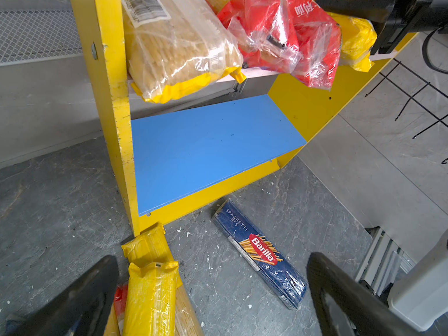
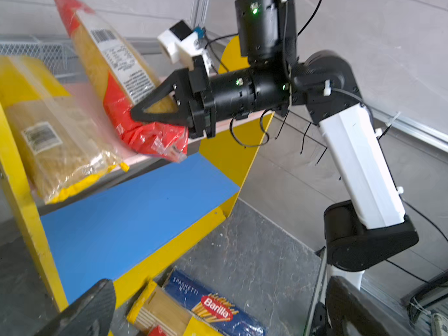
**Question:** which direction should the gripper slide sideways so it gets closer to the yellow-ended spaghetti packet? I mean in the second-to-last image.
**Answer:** left

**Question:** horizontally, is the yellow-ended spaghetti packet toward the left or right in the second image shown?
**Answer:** left

